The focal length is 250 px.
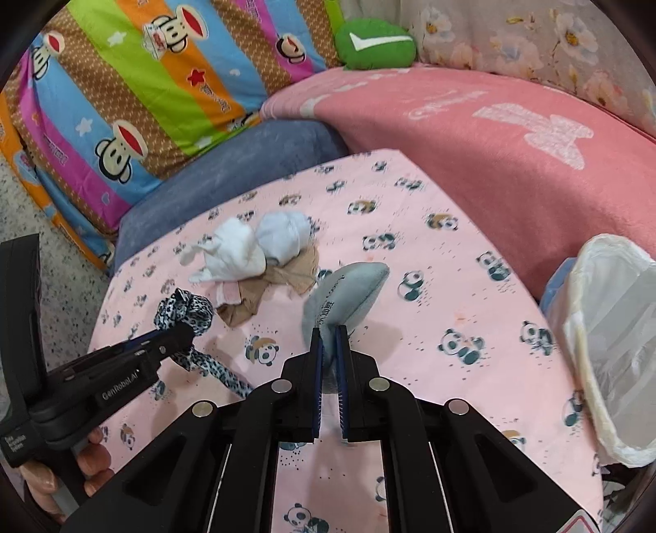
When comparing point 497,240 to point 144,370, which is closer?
point 144,370

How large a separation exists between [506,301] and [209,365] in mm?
250

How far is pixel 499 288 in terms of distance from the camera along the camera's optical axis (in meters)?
0.189

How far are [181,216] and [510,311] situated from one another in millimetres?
623

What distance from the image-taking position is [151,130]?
58.7 cm

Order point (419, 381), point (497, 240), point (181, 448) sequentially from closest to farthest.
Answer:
1. point (181, 448)
2. point (419, 381)
3. point (497, 240)

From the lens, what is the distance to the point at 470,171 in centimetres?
32.6

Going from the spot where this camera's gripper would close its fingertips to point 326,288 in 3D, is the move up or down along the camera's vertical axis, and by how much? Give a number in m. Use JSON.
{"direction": "up", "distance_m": 0.030}

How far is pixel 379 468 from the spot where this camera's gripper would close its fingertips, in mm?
100

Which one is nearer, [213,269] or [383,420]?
[383,420]

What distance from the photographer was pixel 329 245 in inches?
11.01

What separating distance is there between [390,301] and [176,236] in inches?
16.14

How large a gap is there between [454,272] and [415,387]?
11.1 centimetres

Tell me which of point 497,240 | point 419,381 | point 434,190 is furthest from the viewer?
point 497,240

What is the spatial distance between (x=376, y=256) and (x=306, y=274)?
2.86 inches

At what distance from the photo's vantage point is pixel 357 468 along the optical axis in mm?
139

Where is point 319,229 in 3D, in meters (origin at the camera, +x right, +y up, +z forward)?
(-0.012, 0.056, 0.301)

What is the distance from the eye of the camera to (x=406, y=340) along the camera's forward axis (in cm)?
19.0

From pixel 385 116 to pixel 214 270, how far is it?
41.8 cm

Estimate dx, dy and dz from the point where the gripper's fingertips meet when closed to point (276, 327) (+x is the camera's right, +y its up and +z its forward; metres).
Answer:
(-0.051, -0.012, 0.102)

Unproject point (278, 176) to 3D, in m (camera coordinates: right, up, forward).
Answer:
(-0.130, 0.254, 0.606)

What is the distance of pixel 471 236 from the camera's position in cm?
23.3

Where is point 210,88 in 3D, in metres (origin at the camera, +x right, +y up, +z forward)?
(-0.411, 0.645, 0.625)

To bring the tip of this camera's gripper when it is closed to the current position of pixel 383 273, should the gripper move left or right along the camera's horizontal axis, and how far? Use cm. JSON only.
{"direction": "right", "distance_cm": 2.9}

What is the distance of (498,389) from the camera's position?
0.141 meters

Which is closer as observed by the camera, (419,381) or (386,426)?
(386,426)

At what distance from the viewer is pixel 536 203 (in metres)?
0.252
